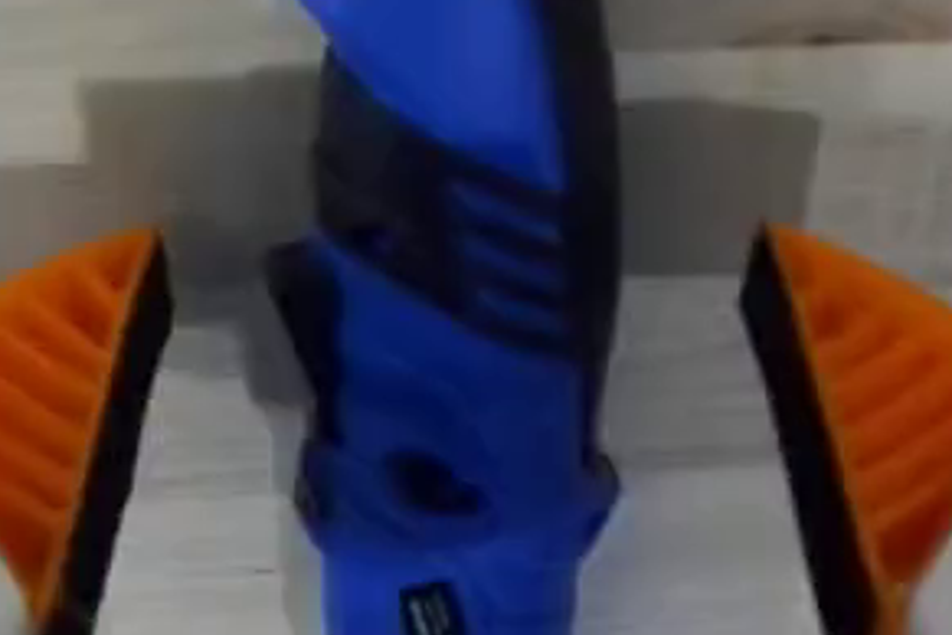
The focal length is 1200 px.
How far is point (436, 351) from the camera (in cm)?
17.8
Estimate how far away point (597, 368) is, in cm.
19.1
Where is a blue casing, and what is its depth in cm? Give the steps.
Pixel: (443, 292)
Edge pixels: (300, 351), (608, 345)
Size in pixels = sqrt((608 - 300)^2 + (351 - 345)^2) = 308 px
True size: about 4.8 cm
Depth = focal length * true size / size in pixels = 1200 * 4.8 / 308 = 18.7 cm
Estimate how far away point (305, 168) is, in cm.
20.3
